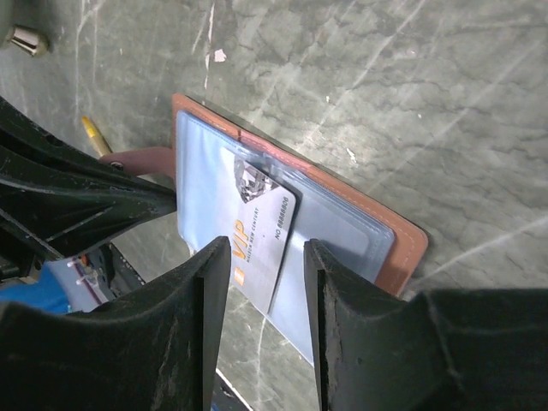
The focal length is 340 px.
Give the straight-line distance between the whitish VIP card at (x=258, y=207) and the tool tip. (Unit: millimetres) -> 26 millimetres.
